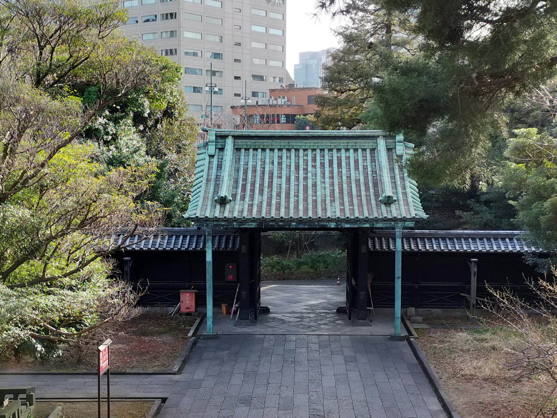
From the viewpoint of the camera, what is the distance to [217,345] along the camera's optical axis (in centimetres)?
1697

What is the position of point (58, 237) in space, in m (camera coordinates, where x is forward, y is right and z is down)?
(9.60, -2.88, 0.38)

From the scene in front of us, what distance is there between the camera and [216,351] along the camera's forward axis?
16.4 metres

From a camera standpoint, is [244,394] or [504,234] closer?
[244,394]

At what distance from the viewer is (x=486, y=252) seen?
20220 millimetres

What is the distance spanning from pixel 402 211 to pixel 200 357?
225 inches

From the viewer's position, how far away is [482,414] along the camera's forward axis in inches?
476

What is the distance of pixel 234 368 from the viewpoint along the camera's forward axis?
15127 mm

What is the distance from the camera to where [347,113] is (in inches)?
1190

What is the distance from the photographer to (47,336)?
931 centimetres

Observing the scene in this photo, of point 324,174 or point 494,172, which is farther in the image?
point 494,172

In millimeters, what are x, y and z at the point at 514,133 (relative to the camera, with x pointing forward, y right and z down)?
(24159, 7744, -2470)

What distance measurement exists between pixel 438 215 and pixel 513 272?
353 inches

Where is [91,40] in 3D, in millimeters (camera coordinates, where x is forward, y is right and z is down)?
(19763, -4975, -4473)

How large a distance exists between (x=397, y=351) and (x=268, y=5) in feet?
147

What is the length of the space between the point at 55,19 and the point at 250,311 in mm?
8816

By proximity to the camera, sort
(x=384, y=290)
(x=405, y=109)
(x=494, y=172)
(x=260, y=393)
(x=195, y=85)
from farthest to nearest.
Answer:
(x=195, y=85) → (x=494, y=172) → (x=384, y=290) → (x=260, y=393) → (x=405, y=109)

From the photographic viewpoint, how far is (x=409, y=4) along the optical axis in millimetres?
8856

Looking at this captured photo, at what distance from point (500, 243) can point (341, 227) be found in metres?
5.67

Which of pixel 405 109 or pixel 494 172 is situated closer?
pixel 405 109

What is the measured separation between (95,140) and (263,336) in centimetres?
813

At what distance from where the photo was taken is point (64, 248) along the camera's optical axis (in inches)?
406

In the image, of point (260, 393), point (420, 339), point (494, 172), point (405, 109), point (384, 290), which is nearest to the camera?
point (405, 109)
